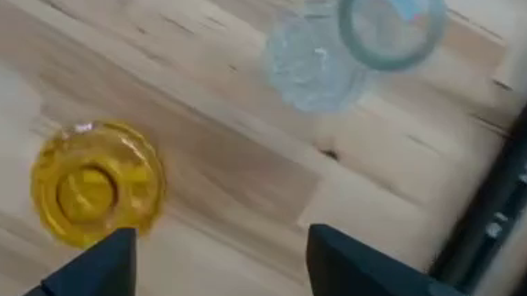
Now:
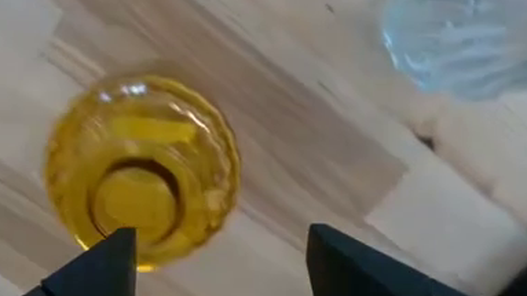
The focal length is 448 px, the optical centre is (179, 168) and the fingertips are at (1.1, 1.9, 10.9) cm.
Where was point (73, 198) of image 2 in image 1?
[47, 194]
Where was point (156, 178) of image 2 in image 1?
[100, 175]
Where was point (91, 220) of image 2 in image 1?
[59, 207]
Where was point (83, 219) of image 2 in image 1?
[54, 207]
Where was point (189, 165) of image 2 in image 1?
[122, 168]
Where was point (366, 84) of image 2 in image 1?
[271, 117]
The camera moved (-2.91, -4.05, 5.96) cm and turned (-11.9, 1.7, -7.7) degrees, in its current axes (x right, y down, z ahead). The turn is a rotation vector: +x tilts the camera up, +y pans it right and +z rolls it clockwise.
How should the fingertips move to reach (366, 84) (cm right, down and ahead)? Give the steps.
Match in image 1: (271, 117)
Lens distortion: small
Without the rotation = (271, 117) rotated by (11.9, -1.7, 7.7) degrees = (274, 33)
Parallax in x = 274 - 366 = -92 px
Pixels from centre = 274 - 179 = 95 px
Depth = (focal length * move right - pixels from centre * move ahead) / parallax = (448 * (-2.91) - 95 * 5.96) / (-92) = (-1303.68 - 566.2) / (-92) = -1869.88 / (-92) = 20.3 cm
Right of the camera = (x - centre x) * depth / focal length = (366 - 179) * 20.3 / 448 = 8.5 cm
Down from the camera = (y - centre y) * depth / focal length = (84 - 168) * 20.3 / 448 = -3.8 cm
Offset = (right, down, depth) - fingertips = (8.5, -3.8, 20.3) - (1.1, 1.9, 10.9) = (7.4, -5.7, 9.4) cm
Between the fingers? no
